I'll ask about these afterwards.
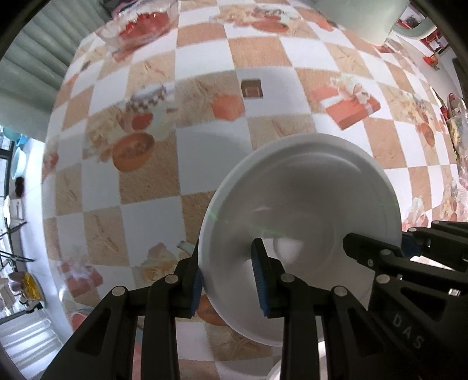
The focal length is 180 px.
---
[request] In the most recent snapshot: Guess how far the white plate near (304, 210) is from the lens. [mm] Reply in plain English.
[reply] The white plate near (304, 210) appears at a camera distance of 124 millimetres.
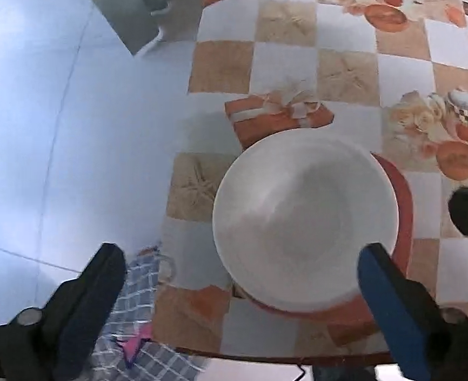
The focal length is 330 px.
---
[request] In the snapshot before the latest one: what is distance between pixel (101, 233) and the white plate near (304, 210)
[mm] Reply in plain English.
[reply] Pixel (101, 233) and the white plate near (304, 210) sit about 200 millimetres from each other.
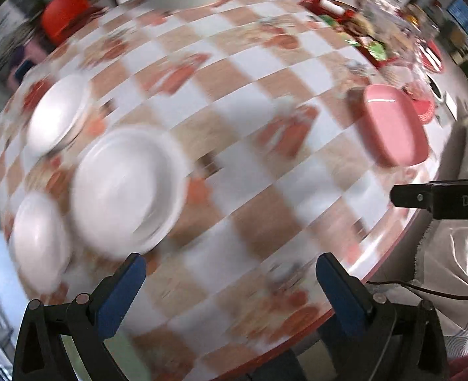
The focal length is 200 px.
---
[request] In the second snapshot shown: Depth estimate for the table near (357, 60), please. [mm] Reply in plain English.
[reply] Relative to the camera, the table near (357, 60) sits at a depth of 304 millimetres.
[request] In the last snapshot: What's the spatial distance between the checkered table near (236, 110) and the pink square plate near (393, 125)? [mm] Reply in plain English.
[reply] The distance of the checkered table near (236, 110) from the pink square plate near (393, 125) is about 282 millimetres.
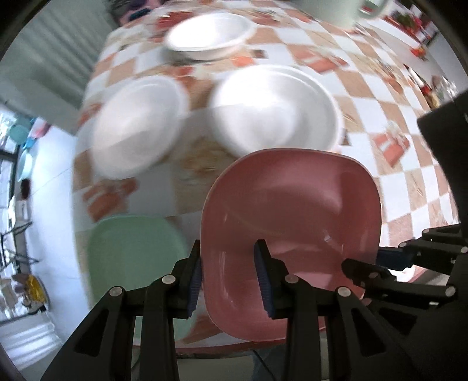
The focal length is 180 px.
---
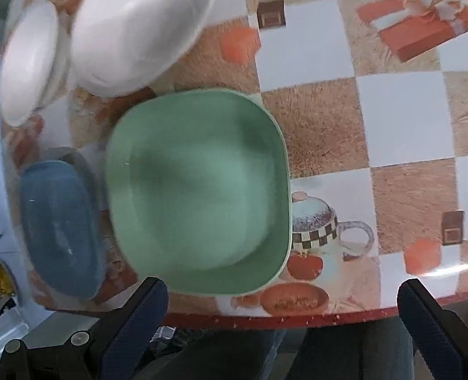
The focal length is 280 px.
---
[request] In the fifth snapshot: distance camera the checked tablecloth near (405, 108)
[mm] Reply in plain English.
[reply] The distance between the lens and the checked tablecloth near (405, 108) is 153 millimetres.
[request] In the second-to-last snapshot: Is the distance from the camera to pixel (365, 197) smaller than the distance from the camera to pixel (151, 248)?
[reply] Yes
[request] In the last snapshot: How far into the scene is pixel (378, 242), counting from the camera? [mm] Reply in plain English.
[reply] The picture puts pixel (378, 242) at a depth of 174 millimetres.
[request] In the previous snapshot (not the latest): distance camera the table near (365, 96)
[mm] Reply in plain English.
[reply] The table near (365, 96) is at a depth of 218 millimetres.
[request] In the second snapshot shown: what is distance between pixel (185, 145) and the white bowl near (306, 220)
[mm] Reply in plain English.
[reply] A straight line from pixel (185, 145) to the white bowl near (306, 220) would be 133 millimetres long.
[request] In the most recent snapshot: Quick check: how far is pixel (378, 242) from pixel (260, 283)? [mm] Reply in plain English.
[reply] Straight-line distance, pixel (378, 242) to pixel (260, 283): 89 millimetres.
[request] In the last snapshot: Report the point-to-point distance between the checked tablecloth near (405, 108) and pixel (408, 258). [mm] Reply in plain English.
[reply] In the real scene, the checked tablecloth near (405, 108) and pixel (408, 258) are separated by 109 millimetres, point to point.
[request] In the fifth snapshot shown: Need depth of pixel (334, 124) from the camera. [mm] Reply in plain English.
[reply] From the lens, pixel (334, 124) is about 171 millimetres away.
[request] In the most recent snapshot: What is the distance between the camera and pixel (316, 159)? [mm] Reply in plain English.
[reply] The picture puts pixel (316, 159) at a depth of 179 millimetres.
